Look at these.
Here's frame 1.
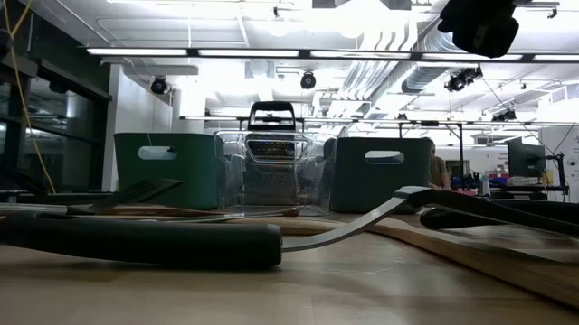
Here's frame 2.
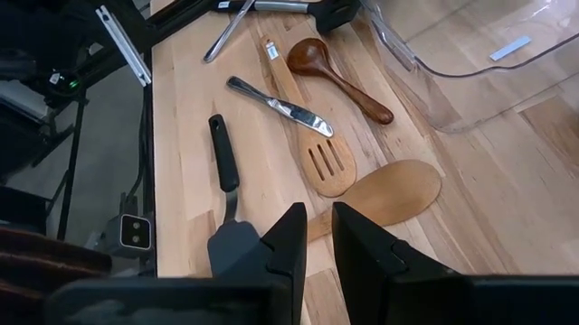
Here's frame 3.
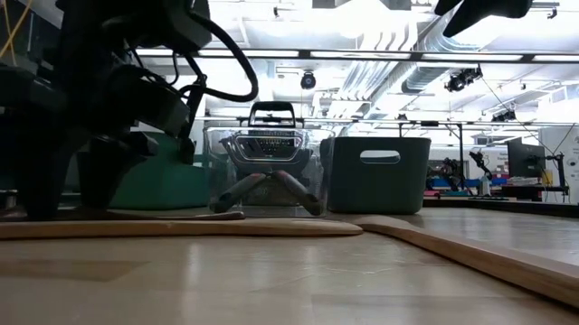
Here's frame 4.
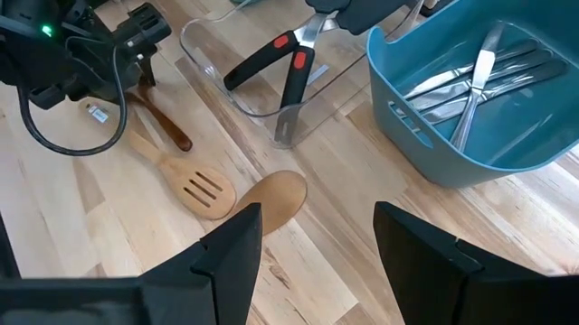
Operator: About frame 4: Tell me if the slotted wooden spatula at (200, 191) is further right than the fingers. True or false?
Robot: False
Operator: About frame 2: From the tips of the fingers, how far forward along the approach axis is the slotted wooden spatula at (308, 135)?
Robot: 25.6 cm
